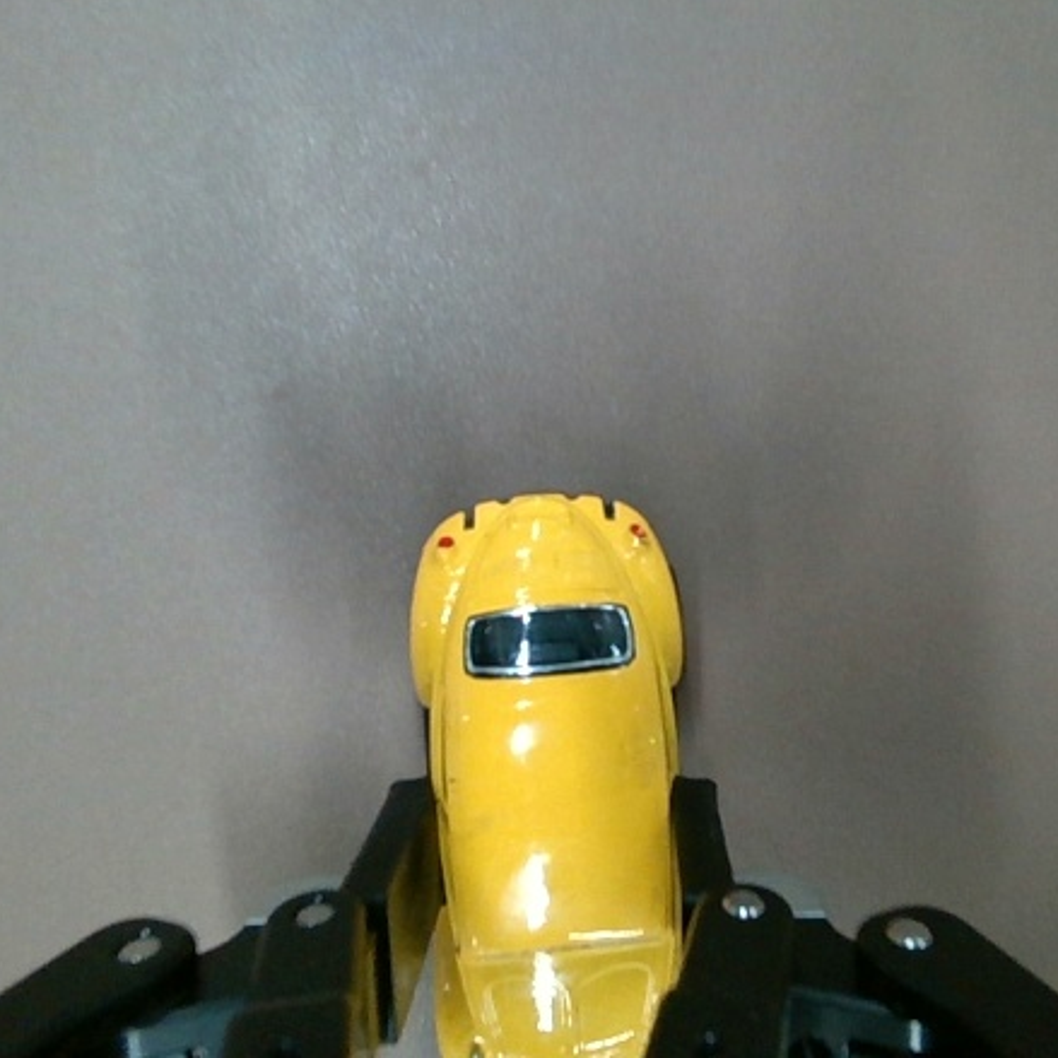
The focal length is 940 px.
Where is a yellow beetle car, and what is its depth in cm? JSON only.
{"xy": [548, 642], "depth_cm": 14.0}
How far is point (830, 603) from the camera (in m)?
0.184
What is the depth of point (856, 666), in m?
0.186
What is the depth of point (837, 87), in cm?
17.9
